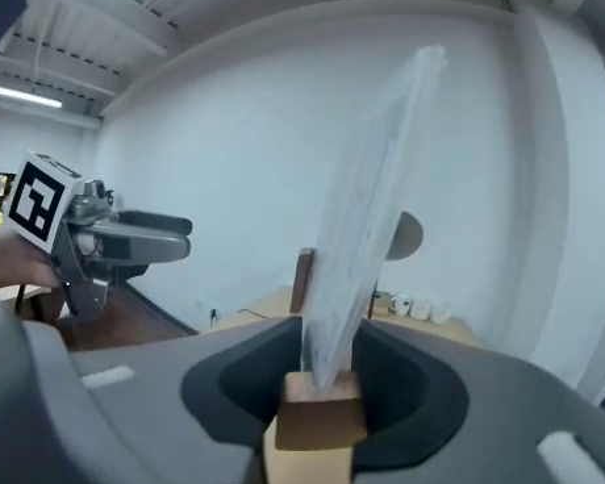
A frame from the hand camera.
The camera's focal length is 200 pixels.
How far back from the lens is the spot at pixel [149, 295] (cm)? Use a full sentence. The camera sees the spot at pixel [149, 295] at a depth of 193.8 centimetres.
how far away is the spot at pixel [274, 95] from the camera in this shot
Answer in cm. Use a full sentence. The depth of the spot at pixel [274, 95] is 108.1 centimetres.
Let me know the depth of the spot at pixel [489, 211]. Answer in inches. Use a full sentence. The depth of the spot at pixel [489, 211] is 27.6 inches.
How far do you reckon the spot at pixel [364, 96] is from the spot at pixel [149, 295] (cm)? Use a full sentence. The spot at pixel [364, 96] and the spot at pixel [149, 295] sit about 266.5 centimetres from each other.
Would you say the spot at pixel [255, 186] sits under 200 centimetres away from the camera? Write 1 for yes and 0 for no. 1
